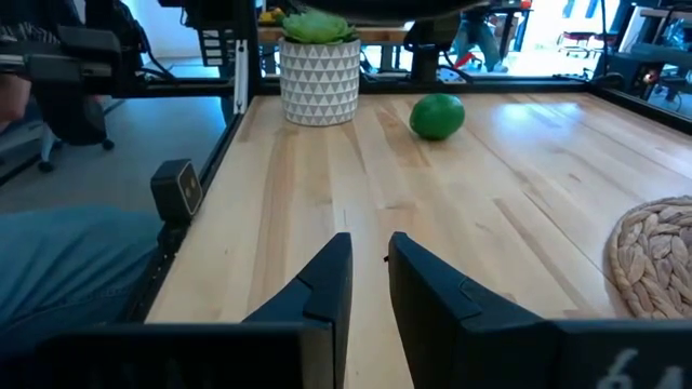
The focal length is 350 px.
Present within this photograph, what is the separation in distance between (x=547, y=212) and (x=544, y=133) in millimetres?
250

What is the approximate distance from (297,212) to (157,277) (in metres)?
0.146

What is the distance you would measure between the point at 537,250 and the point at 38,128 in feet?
9.935

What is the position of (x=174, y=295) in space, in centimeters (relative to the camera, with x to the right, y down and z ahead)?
(-13.5, 7.8, 27.6)

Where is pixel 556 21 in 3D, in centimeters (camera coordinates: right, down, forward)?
(242.1, -201.6, 398.5)

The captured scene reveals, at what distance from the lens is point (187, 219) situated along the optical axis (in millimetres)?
344

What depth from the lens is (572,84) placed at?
79.3 centimetres

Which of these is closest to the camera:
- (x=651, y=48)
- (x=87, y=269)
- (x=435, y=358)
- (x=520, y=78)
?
(x=435, y=358)

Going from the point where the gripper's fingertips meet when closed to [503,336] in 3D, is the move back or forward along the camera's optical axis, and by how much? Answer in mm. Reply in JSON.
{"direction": "back", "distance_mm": 63}

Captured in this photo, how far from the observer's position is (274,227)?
0.354m

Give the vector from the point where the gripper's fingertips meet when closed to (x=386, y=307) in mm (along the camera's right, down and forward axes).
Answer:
(21, 67, 162)

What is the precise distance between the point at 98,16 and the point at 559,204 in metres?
0.775

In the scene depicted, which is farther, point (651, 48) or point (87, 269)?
point (651, 48)

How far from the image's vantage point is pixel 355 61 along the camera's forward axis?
1.856ft

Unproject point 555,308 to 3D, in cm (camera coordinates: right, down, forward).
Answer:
(16.4, 8.7, 27.1)

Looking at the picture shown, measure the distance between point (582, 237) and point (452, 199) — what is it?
0.132 meters

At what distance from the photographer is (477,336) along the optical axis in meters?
0.053

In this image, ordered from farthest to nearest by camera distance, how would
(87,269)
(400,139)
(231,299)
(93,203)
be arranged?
(93,203)
(400,139)
(87,269)
(231,299)

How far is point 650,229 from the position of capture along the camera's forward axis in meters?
0.336

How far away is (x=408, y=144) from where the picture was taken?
1.741 ft

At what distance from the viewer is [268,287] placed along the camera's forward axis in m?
0.285

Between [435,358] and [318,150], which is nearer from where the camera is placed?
[435,358]

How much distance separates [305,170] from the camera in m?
0.459

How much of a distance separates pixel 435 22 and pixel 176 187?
1.900ft

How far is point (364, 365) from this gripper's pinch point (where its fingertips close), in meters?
0.152

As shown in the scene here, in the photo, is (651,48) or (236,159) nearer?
(236,159)

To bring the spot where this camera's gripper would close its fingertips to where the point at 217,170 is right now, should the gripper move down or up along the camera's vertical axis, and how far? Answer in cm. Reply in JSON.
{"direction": "up", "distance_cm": 5.3}
